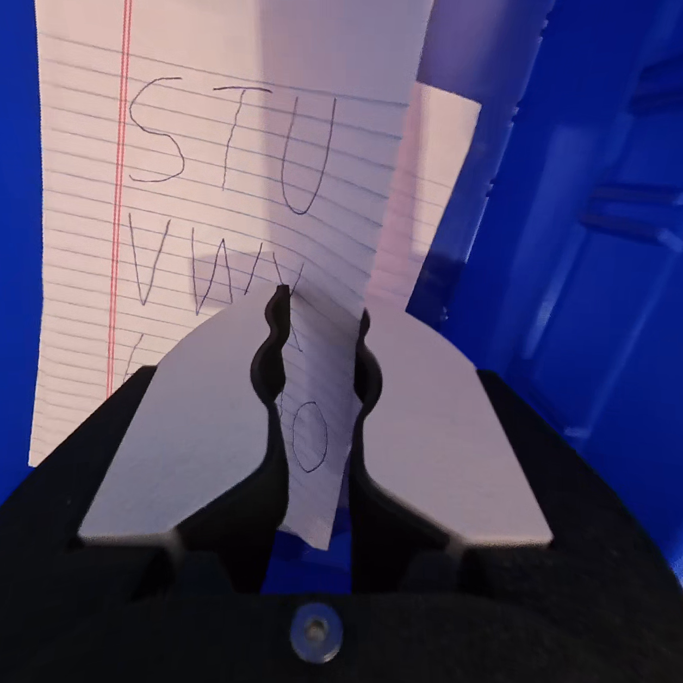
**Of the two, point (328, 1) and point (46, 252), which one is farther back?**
Point (46, 252).

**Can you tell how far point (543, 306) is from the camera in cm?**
11.1cm.

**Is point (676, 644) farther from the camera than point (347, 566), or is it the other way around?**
Point (347, 566).

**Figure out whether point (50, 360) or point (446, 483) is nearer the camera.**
Point (446, 483).

